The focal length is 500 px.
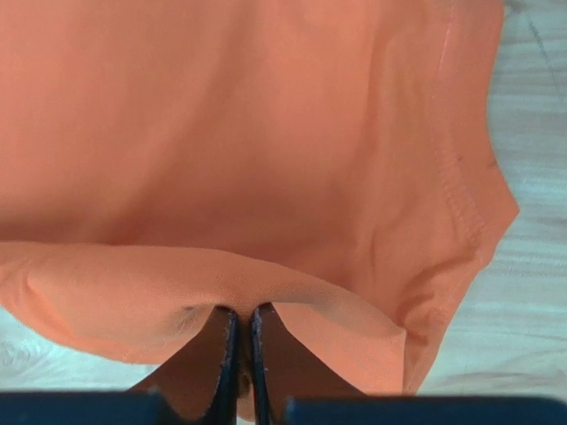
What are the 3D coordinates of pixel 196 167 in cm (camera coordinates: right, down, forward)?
(-4.7, -2.4, 26.6)

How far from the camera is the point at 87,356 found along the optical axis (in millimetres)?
290

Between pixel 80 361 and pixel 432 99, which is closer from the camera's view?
pixel 432 99

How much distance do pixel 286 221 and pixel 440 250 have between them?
0.08 metres

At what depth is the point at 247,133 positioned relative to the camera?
0.862 feet

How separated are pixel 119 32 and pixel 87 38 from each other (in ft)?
0.06

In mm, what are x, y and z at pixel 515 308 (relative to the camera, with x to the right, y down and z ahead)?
(128, 54, 283)

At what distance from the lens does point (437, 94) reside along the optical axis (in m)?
0.25

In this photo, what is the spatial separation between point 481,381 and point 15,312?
26.9 centimetres

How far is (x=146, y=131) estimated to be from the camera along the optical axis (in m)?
0.26

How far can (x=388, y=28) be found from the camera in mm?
249

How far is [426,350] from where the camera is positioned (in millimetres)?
283

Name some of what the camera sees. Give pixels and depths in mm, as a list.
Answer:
- sleeve (447, 250): 269 mm

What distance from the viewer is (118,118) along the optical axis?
0.26m

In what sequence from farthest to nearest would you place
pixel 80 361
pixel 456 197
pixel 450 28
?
pixel 80 361
pixel 456 197
pixel 450 28

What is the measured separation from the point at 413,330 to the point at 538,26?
0.543 ft

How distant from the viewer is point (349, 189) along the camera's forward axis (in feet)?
0.88

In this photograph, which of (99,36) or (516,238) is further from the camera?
(516,238)
